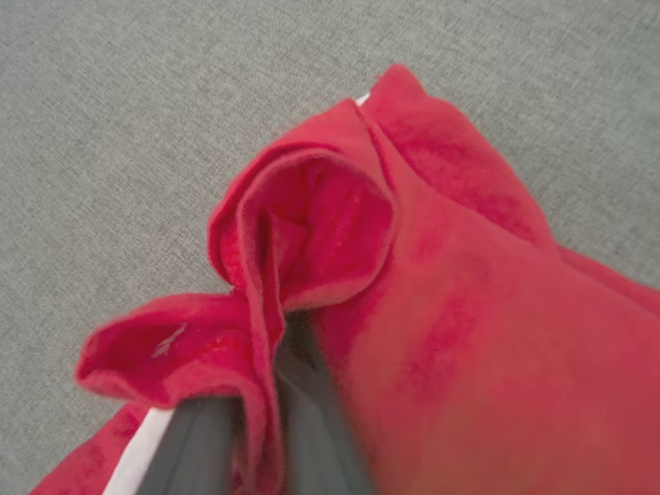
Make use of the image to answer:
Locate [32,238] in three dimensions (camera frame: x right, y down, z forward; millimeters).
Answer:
(-120, -4, 152)

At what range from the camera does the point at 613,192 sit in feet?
0.44

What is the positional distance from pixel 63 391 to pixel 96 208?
0.228 feet

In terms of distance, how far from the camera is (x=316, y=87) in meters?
0.16

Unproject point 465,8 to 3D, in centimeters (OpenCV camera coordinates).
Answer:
(4.8, -8.6, 16.3)

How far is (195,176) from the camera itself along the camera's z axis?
150mm

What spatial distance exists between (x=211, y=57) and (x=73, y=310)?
113 millimetres

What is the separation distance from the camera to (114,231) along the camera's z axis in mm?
148

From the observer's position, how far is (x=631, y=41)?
0.15 m

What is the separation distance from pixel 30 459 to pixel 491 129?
193 millimetres

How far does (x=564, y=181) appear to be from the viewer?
13.7 centimetres

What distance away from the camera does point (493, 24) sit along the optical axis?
0.16 metres

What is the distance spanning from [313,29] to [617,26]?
102 millimetres

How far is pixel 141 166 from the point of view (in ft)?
0.51

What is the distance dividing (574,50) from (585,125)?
0.03 meters

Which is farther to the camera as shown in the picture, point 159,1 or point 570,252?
point 159,1

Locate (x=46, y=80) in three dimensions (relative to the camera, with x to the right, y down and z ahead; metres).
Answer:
(-0.130, -0.078, 0.176)

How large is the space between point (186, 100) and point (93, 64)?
55 mm

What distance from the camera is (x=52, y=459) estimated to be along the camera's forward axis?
129 mm
